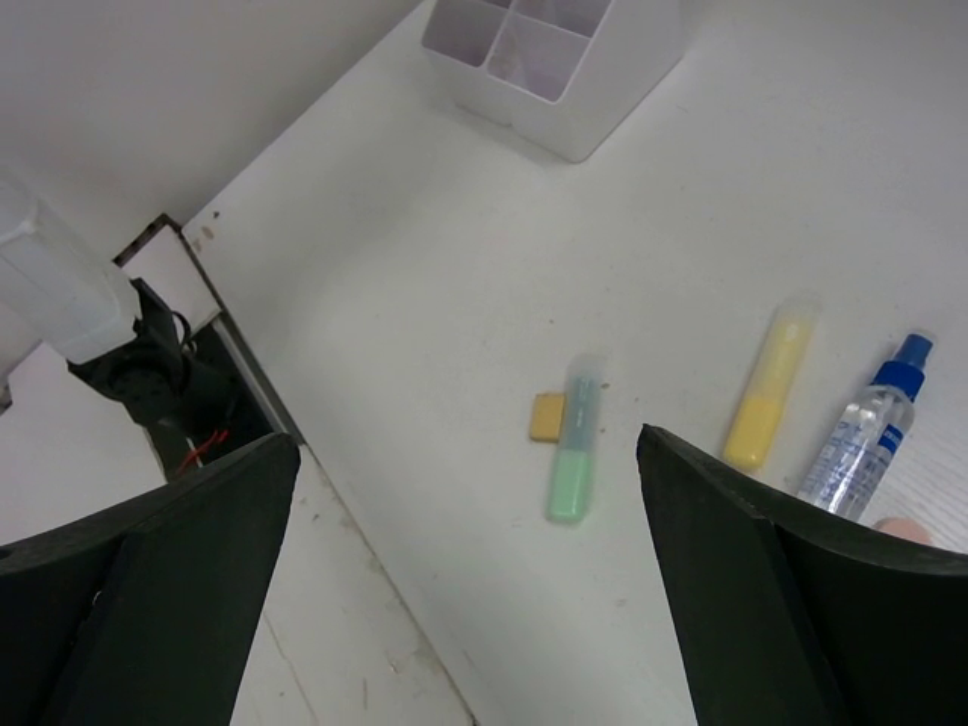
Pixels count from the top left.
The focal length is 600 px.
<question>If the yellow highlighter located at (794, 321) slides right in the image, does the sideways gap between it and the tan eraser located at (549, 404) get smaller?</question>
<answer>No.</answer>
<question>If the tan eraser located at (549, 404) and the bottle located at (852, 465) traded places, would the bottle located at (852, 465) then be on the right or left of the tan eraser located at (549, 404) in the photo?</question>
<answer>Left.</answer>
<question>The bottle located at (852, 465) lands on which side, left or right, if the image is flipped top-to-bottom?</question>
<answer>Right.</answer>
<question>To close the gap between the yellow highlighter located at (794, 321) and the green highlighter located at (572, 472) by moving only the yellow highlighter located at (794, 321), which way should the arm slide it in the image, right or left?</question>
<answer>Left.</answer>
